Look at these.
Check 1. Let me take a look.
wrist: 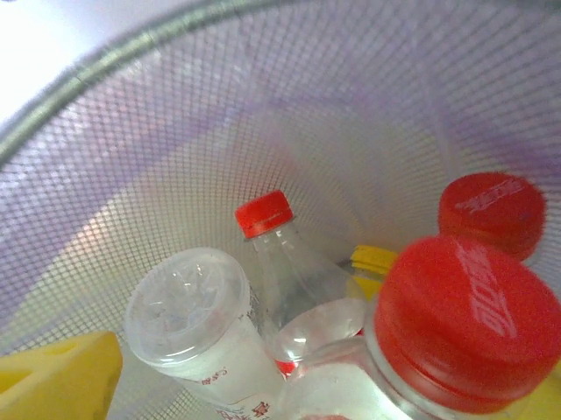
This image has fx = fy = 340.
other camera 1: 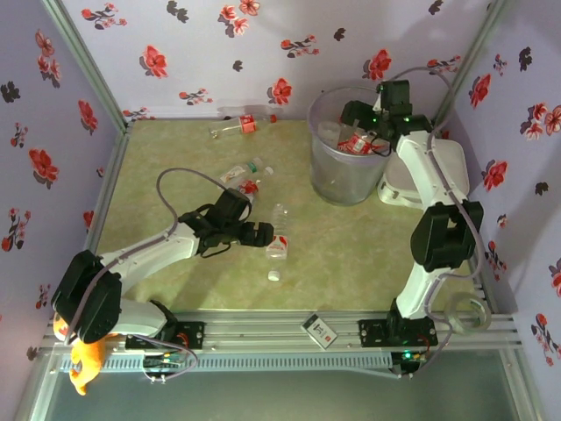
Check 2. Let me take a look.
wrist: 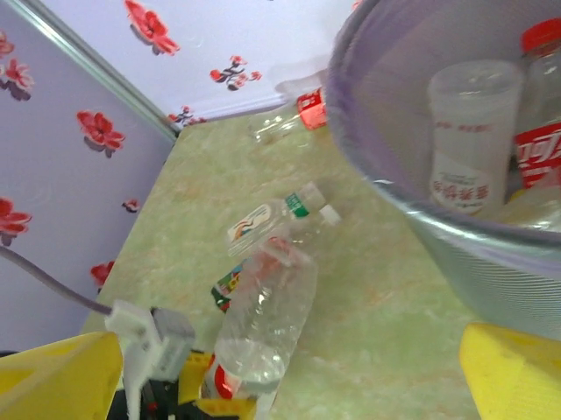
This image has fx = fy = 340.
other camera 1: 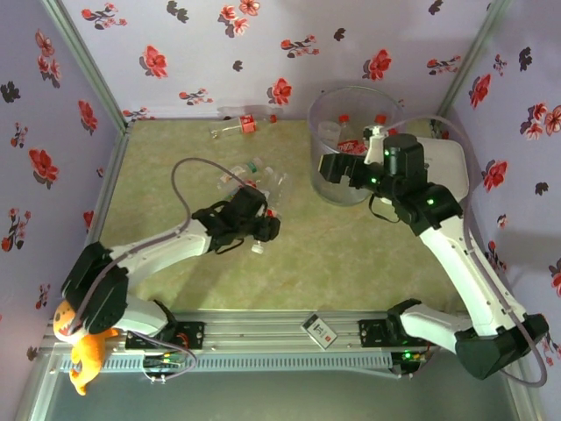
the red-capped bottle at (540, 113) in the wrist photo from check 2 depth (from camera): 26.0 centimeters
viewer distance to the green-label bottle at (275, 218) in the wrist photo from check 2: 49.7 centimeters
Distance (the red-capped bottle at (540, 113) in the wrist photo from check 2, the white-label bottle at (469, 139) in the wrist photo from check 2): 5.2 centimeters
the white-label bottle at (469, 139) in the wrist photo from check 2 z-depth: 27.5 centimeters
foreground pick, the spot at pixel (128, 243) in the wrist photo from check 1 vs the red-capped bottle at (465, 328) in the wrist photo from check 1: The red-capped bottle at (465, 328) in the wrist photo from check 1
